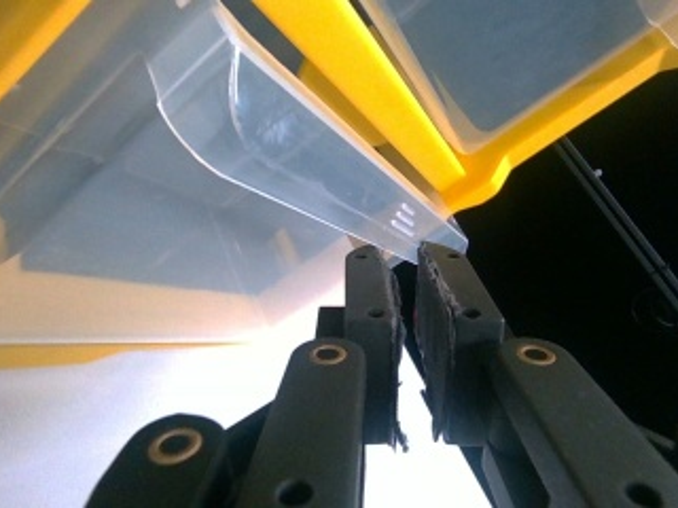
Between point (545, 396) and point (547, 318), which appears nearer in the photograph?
point (545, 396)

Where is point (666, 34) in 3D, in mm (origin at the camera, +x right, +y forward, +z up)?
(98, 131, 65)

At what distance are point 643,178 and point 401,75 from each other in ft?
3.68

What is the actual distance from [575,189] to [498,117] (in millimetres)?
1047

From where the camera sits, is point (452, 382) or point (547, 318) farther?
point (547, 318)

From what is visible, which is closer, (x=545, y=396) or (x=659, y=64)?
(x=545, y=396)

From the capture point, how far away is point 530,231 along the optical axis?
108.5 cm

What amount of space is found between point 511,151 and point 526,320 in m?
1.02

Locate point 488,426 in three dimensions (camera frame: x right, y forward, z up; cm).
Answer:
(2.5, 7.7, -2.9)

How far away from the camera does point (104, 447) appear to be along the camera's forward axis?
0.432 feet

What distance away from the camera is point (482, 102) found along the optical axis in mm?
131

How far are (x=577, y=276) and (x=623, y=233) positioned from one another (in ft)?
0.45

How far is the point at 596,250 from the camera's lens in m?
1.02

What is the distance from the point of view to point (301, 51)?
8.4 centimetres

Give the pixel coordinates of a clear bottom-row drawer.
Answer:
(316,168)

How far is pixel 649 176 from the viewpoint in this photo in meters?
0.99

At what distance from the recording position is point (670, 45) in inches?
5.23

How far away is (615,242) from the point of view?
1003 mm
